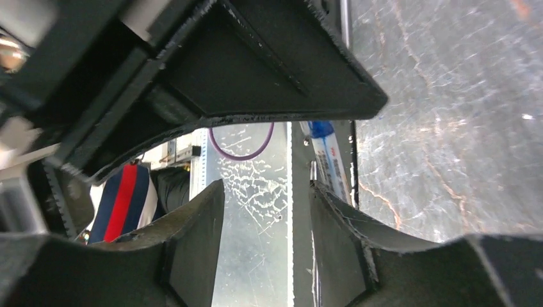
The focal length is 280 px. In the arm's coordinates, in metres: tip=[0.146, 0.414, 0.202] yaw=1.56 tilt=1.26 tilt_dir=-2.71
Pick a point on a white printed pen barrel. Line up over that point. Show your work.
White printed pen barrel: pixel (321, 128)
Where the gripper would land: (432, 189)
Offset right in the picture ≈ 0.038 m (measured in the arm's xy plane; from this camera angle, the point appears left of the landing spot)
Offset up in the picture ≈ 0.024 m
Picture right, in the arm's axes = (cos(yaw), sin(yaw)) = (cos(1.56), sin(1.56)) = (0.011, 1.000)
Picture up, in the arm's axes = (-sin(yaw), cos(yaw)) = (-1.000, 0.011)
Move = offset right × picture right + offset up × picture up = 0.038 × (0.011, 1.000) + 0.024 × (-1.000, 0.011) = (-0.024, 0.038) m
New position = tip + move = (0.146, 0.414) + (-0.024, 0.038) = (0.122, 0.452) m
Length of the move = √((-0.024)² + 0.038²) = 0.045 m
Lined up already (within 0.02 m)? 0.045 ≥ 0.02, so no
